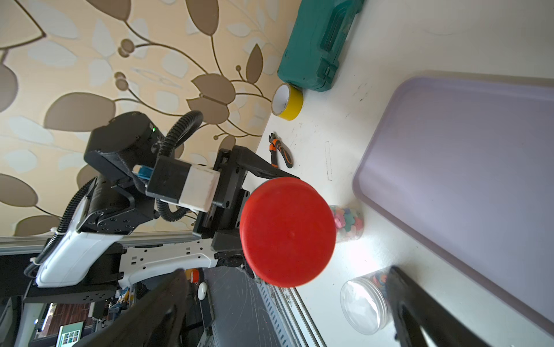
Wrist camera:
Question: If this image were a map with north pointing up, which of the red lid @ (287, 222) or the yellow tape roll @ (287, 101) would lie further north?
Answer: The yellow tape roll.

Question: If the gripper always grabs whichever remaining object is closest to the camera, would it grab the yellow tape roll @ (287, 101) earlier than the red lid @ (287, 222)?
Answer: No.

